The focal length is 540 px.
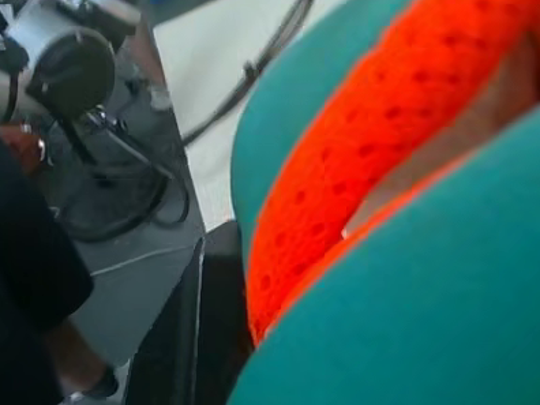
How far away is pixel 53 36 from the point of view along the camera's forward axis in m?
0.33

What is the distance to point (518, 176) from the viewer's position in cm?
5.6

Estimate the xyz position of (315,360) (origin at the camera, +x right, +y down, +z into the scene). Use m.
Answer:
(0.005, 0.016, 0.056)

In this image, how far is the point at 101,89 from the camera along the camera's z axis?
356 mm

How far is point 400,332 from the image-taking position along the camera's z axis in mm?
54

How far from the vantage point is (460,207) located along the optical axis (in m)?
0.06

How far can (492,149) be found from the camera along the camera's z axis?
0.06m

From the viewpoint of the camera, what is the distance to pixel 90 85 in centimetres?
35.1

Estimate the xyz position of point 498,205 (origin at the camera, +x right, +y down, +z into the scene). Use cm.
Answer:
(2.3, 0.0, 5.5)

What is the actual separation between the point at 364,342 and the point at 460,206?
0.056ft

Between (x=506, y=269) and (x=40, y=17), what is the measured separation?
35.0 centimetres

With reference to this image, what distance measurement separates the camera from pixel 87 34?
33.9 centimetres

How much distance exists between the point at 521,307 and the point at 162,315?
43 mm

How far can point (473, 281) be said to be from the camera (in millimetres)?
53

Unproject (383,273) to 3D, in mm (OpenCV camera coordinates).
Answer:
(12, 7, 57)

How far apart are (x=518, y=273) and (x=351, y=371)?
19 mm
